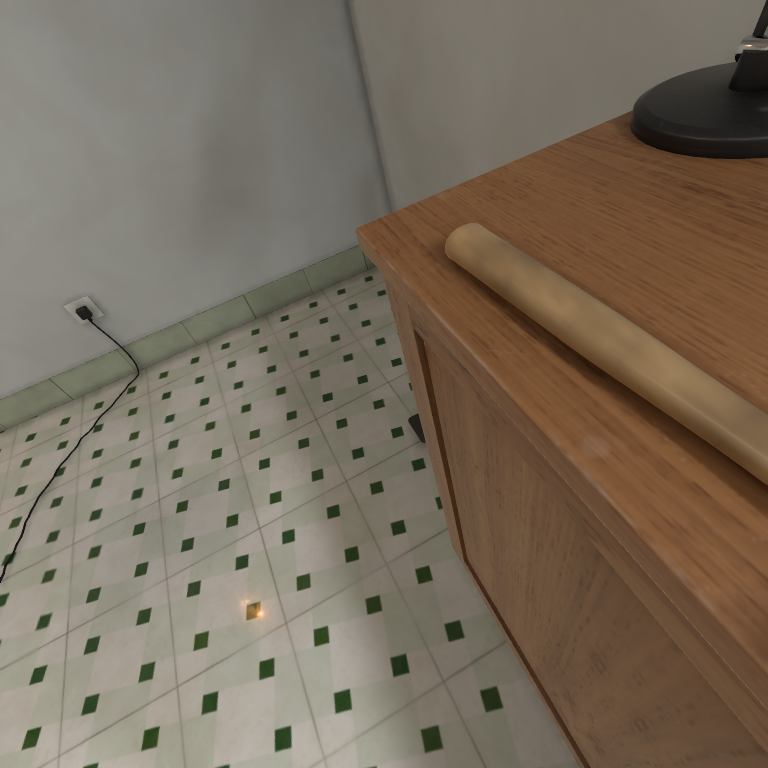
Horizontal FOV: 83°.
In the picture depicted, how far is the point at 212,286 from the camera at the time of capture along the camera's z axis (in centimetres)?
160.0

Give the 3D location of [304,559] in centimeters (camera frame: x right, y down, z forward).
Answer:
(-19.0, 41.9, 103.4)

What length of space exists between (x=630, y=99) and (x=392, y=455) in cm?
88.3

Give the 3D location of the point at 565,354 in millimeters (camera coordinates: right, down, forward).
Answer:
(100, -16, 238)

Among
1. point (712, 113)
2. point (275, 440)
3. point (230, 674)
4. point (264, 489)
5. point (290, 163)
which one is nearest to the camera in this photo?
point (712, 113)

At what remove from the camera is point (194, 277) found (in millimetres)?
1554

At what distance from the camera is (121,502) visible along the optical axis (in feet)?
4.17

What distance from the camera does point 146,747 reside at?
2.784 feet

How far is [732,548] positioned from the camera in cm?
15.9

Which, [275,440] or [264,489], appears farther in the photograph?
[275,440]

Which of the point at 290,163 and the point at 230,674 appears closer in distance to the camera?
the point at 230,674

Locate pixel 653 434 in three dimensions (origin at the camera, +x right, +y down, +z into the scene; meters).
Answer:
(0.122, 0.023, 0.196)

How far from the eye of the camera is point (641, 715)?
319 mm

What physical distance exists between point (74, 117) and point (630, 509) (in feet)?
5.11

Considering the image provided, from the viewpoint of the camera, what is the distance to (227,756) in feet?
2.66

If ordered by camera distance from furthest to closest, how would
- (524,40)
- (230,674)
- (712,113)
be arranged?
1. (230,674)
2. (524,40)
3. (712,113)

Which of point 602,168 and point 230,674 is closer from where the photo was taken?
point 602,168

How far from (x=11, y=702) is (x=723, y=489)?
1409 mm

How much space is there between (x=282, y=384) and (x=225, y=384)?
22.4cm

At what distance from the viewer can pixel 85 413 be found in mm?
1582

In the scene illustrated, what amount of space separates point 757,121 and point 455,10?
0.74m

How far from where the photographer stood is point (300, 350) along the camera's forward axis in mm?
1557

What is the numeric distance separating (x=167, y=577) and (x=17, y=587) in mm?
447
